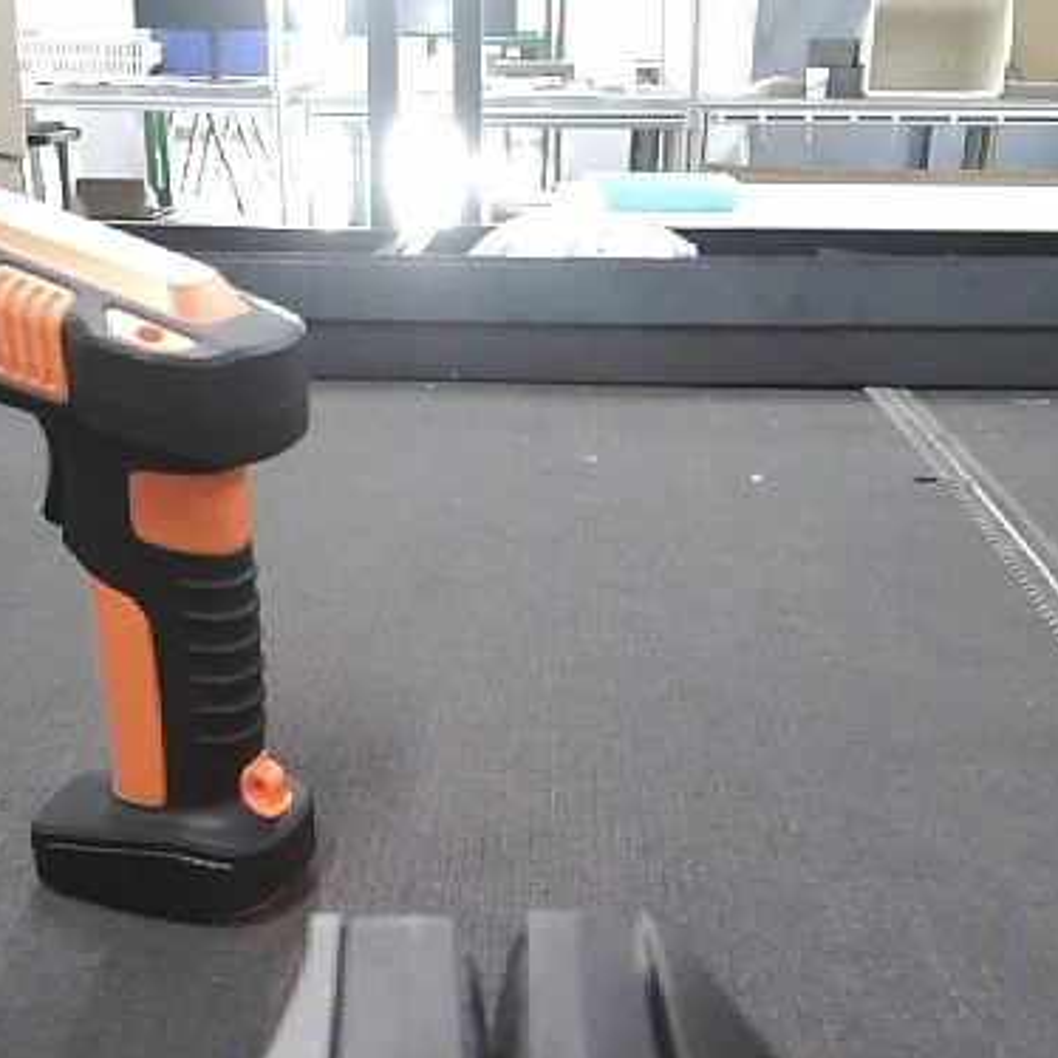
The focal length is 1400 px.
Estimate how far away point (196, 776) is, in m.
0.363
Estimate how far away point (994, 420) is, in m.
0.853
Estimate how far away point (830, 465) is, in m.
0.765
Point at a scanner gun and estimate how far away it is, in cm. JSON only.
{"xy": [131, 541], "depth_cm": 33.9}
